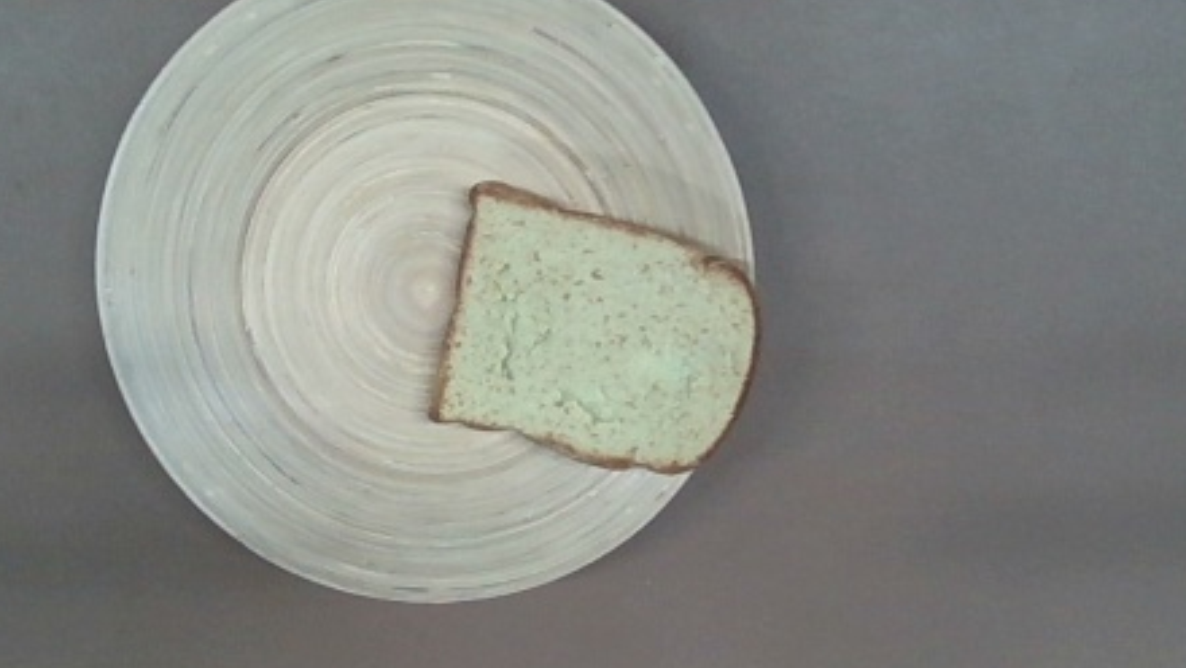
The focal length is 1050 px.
<question>Across the image, toward the bread, which way does the plate @ (x=300, y=157) need to go? Left or right?</question>
<answer>right</answer>
<question>Is the bread narrow enough to fit between gripper fingers opened all the way to 80 mm?</question>
<answer>no</answer>
<question>With the bread as the fixed target, is the plate @ (x=300, y=157) moved down or up in the image?</question>
<answer>down</answer>
